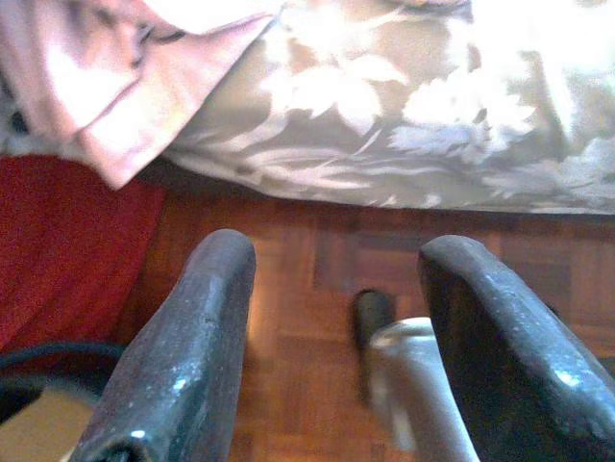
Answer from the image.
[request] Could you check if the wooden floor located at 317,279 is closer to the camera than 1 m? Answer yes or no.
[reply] yes
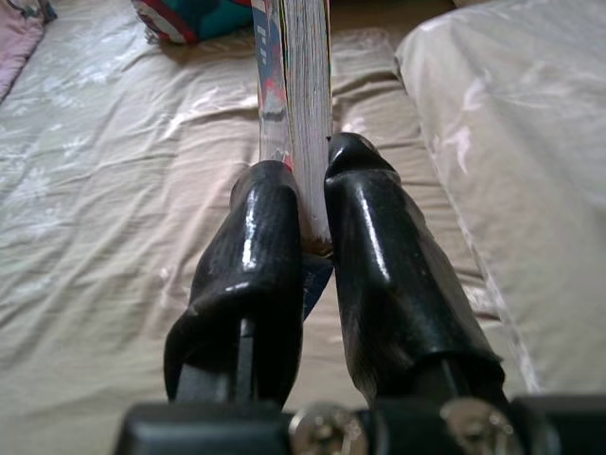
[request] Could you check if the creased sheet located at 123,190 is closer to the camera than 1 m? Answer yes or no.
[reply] yes
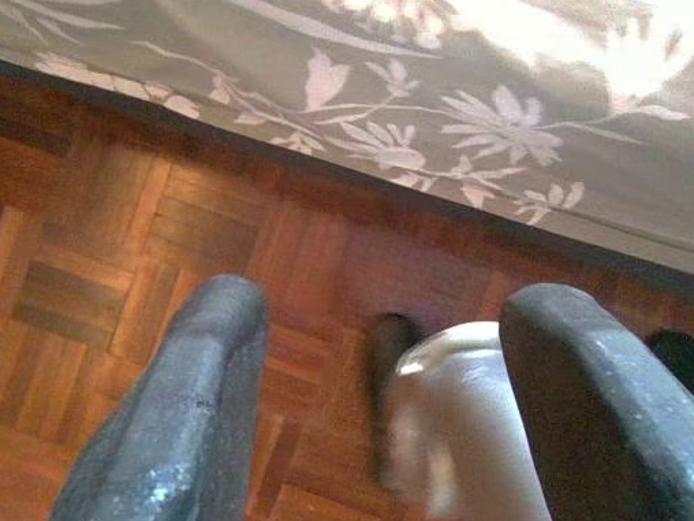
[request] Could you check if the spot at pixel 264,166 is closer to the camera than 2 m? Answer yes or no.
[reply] yes
